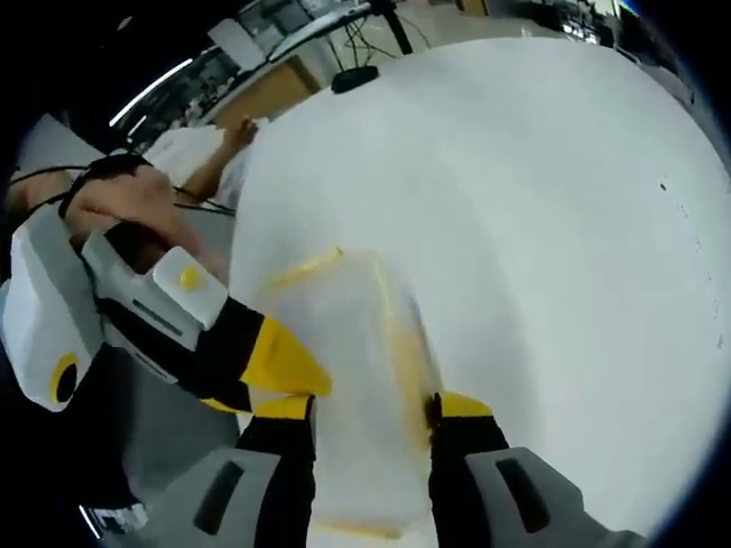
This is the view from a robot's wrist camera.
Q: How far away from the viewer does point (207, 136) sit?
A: 61.6 cm.
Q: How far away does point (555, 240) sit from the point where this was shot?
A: 16.0 cm.
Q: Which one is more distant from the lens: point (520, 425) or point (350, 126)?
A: Point (350, 126).
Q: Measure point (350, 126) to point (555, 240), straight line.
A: 31.5 cm.
